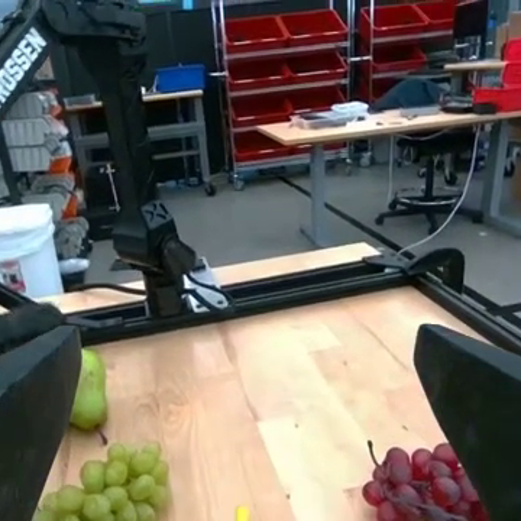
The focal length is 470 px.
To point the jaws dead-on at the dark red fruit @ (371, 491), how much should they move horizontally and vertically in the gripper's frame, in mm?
119 to the right and 233 down
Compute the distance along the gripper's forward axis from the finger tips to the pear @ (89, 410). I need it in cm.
29.6
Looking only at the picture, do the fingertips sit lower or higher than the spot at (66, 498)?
higher
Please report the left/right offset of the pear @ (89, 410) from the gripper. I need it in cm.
12.6 to the left
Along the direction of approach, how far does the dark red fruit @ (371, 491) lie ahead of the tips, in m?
0.176
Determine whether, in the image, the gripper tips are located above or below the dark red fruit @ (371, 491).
above
